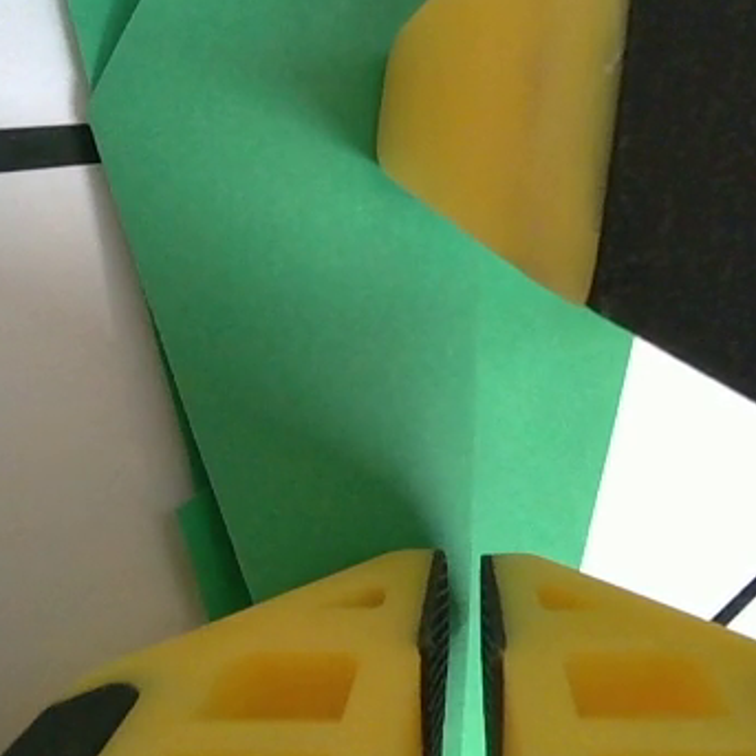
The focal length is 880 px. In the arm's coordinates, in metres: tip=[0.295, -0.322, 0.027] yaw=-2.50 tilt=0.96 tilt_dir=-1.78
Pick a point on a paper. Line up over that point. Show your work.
Paper: pixel (303, 289)
Going straight down, the gripper lands at: (434, 584)
Error right in the image ≈ -0.017 m
Error up in the image ≈ 0.032 m
Image right, in the arm's axes = (cos(yaw), sin(yaw)) = (cos(-2.50), sin(-2.50)) = (-0.801, -0.598)
Image up, in the arm's axes = (-sin(yaw), cos(yaw)) = (0.598, -0.801)
Move = error right × image right + error up × image up = -0.017 × (-0.801, -0.598) + 0.032 × (0.598, -0.801) = (0.033, -0.015) m
New position = tip + move = (0.295, -0.322) + (0.033, -0.015) = (0.328, -0.337) m
Length of the move = √(0.033² + (-0.015)²) = 0.036 m
Lined up before the move (within 0.02 m)? 0.036 ≥ 0.02, so no
